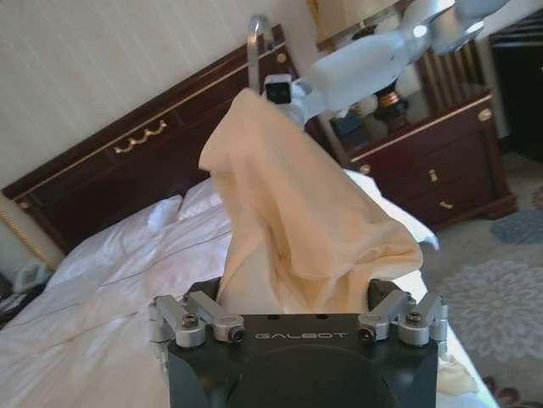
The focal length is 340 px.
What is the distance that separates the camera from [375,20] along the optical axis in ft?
4.760

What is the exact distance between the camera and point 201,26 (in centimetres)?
173.4

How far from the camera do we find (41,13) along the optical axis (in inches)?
67.88

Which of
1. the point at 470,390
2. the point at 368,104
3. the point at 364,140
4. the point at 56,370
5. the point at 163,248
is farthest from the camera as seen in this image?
the point at 368,104

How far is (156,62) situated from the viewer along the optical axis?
1.810 m

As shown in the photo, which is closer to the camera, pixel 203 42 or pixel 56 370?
pixel 56 370

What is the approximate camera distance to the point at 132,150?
197.2 centimetres

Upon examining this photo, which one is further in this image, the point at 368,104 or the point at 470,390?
the point at 368,104

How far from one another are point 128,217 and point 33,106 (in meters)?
0.824

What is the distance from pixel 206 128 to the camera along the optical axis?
191.0cm

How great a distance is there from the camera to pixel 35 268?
2201 mm

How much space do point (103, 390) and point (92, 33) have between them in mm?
1750

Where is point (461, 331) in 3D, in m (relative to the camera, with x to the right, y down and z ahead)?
(0.677, 0.444, 1.197)

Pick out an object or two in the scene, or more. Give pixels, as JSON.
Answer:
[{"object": "clothes", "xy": [297, 221]}]

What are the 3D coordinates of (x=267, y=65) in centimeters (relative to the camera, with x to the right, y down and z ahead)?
(-2.9, -75.5, 175.5)

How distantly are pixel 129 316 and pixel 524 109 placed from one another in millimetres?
2087

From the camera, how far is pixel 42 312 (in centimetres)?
141.0

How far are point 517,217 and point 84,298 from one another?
75.01 inches
